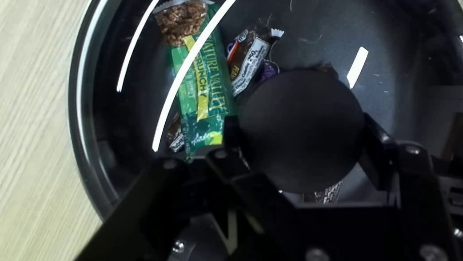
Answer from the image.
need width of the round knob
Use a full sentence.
For the round knob, the width is 5.4 cm.
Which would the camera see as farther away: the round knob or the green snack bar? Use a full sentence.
In this photo, of the round knob and the green snack bar, the more distant one is the green snack bar.
